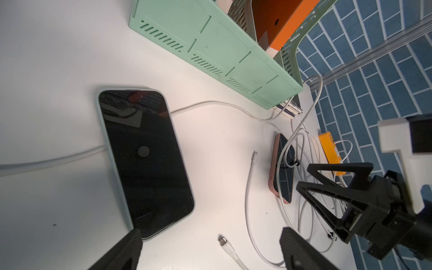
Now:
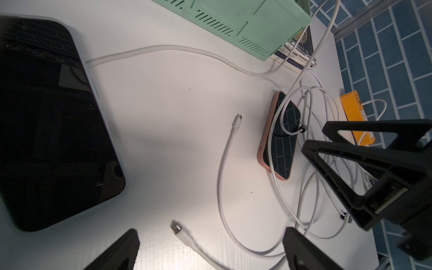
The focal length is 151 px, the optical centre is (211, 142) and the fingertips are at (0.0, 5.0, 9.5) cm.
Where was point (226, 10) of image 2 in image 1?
[248, 79]
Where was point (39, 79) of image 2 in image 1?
[149, 129]
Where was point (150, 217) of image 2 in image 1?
[206, 232]
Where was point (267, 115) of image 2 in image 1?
[272, 151]
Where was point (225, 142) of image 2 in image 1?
[248, 173]
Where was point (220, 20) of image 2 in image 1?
[243, 84]
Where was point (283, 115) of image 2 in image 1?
[286, 154]
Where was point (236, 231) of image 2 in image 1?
[259, 245]
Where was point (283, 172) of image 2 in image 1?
[288, 196]
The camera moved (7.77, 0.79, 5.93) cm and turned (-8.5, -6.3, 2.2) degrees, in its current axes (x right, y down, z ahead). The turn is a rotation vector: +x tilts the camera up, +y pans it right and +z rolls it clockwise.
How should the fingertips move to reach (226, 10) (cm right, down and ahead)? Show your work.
In image 1: (248, 79)
Lens distortion: small
Corrected for the turn = (248, 79) rotated by (8.5, 6.3, -2.2) degrees = (267, 46)
Parallax in x = 267 - 226 = 41 px
Pixels from centre = 267 - 211 = 56 px
Depth = (focal length * move right - pixels from centre * move ahead) / parallax = (151 * 7.77 - 56 * 5.93) / 41 = (1173.27 - 332.08) / 41 = 841.19 / 41 = 20.5 cm
Right of the camera ~ 2.0 cm
Down from the camera ~ -16.9 cm
Offset = (right, down, depth) - fingertips = (2.0, -16.9, 20.5) - (0.0, 5.0, 9.5) = (2.0, -21.9, 11.0) cm
Between the fingers? no
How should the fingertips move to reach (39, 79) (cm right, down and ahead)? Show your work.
In image 1: (149, 129)
Lens distortion: small
Corrected for the turn = (149, 129) rotated by (8.5, 6.3, -2.2) degrees = (166, 109)
Parallax in x = 166 - 39 = 127 px
Pixels from centre = 166 - 211 = -45 px
Depth = (focal length * move right - pixels from centre * move ahead) / parallax = (151 * 7.77 - (-45) * 5.93) / 127 = (1173.27 - (-266.85)) / 127 = 1440.12 / 127 = 11.3 cm
Right of the camera ~ -12.9 cm
Down from the camera ~ -4.5 cm
Offset = (right, down, depth) - fingertips = (-12.9, -4.5, 11.3) - (0.0, 5.0, 9.5) = (-12.9, -9.5, 1.8) cm
Between the fingers? no
